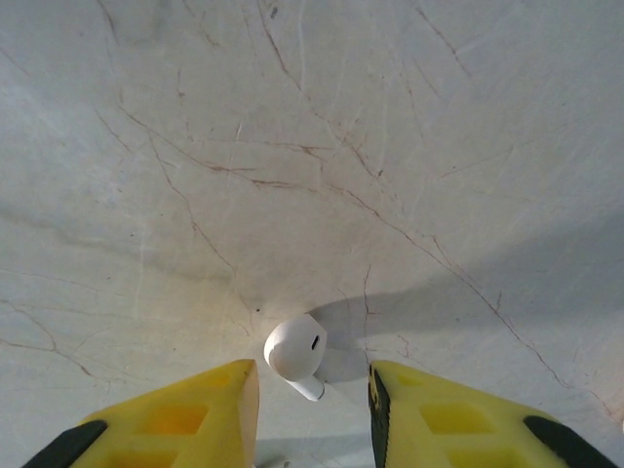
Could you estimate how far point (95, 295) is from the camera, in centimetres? It's about 8.8 cm away.
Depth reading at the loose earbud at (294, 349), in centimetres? It's roughly 9.2 cm from the lens.
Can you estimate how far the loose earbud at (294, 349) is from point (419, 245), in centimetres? I'd say 4.0 cm.
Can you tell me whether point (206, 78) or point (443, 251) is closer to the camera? Looks like point (206, 78).
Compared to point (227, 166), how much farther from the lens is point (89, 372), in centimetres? Close to 2.4 cm.
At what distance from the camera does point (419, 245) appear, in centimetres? 9.4 cm from the camera.
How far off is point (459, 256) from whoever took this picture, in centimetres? Its depth is about 9.8 cm.
